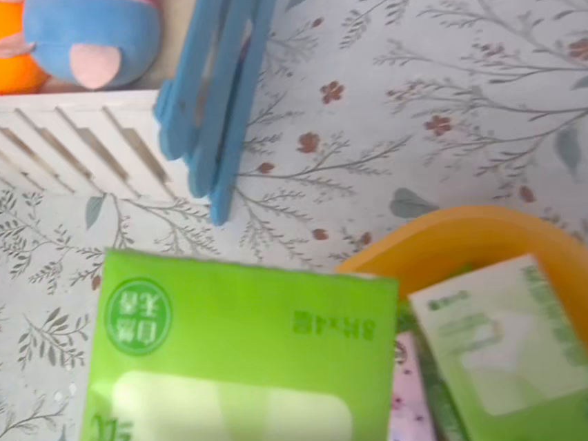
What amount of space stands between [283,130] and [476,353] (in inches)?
7.64

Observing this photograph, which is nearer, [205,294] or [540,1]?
[205,294]

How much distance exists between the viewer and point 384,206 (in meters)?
0.31

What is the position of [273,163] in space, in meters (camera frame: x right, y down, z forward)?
(-0.017, -0.036, 0.332)

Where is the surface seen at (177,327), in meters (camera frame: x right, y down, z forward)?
(-0.020, 0.017, 0.074)

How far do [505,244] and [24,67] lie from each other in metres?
0.30

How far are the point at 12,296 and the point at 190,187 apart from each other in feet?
0.60

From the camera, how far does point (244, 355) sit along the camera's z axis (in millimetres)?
74

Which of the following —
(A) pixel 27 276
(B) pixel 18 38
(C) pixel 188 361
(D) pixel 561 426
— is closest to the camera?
(C) pixel 188 361

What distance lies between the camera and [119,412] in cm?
7.1

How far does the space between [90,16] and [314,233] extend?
0.18m

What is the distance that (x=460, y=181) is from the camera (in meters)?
0.30

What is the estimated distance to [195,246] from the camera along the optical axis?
0.32 m

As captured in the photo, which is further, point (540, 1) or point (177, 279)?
point (540, 1)

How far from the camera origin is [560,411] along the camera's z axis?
193 mm

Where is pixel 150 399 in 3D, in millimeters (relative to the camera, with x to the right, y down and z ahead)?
(-24, 28, 72)

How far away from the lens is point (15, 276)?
13.07 inches

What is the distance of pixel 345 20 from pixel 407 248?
20.7 centimetres

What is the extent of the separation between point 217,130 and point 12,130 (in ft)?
0.43

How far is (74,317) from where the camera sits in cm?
30.8

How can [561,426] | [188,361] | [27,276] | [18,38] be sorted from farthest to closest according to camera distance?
1. [27,276]
2. [18,38]
3. [561,426]
4. [188,361]

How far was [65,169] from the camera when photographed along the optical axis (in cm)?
31.3
